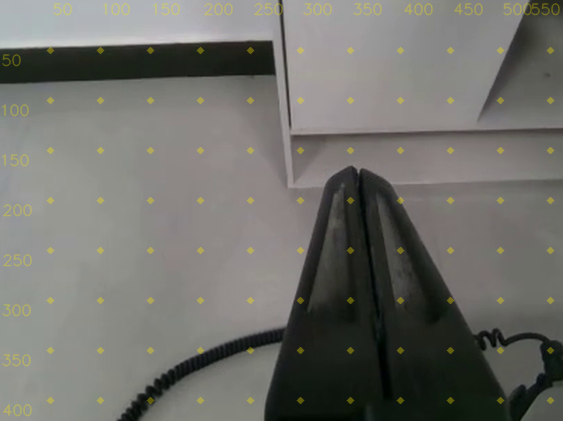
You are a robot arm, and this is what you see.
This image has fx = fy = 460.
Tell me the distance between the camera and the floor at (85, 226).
about 28 inches
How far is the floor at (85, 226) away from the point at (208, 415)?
about 13 inches
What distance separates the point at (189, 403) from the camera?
about 22 inches
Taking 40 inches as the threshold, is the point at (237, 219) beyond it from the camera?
nope
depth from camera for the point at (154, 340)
about 24 inches
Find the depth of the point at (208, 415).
about 22 inches
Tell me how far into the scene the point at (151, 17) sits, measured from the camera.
about 31 inches
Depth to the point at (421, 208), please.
about 27 inches
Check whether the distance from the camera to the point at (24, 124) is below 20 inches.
nope
